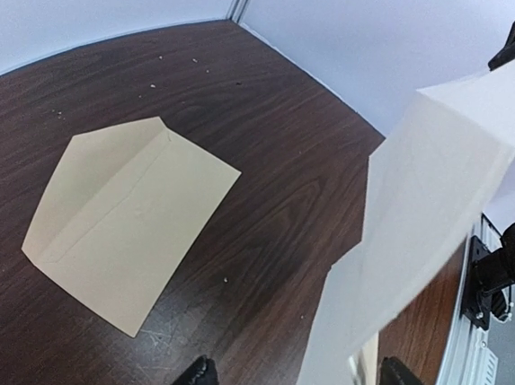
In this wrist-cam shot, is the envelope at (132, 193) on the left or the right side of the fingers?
Left
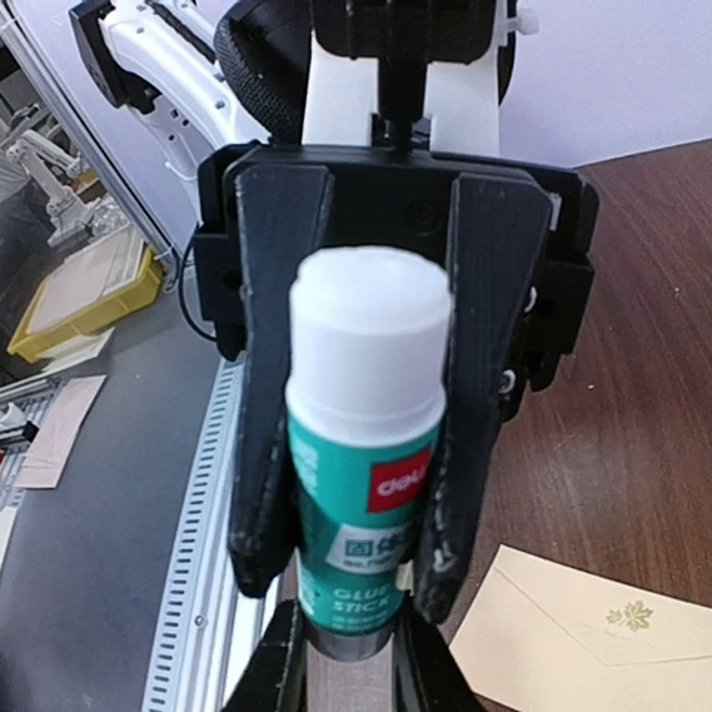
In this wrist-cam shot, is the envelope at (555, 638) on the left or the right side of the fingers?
Right
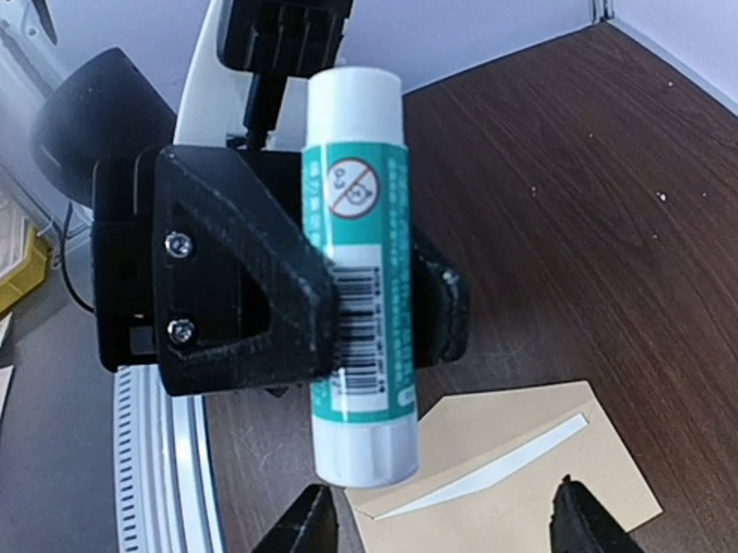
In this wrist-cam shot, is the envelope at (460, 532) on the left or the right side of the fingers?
Right
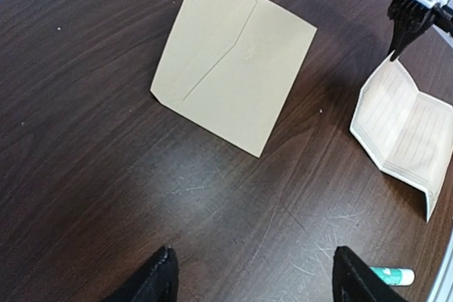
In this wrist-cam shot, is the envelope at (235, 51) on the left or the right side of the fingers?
Left
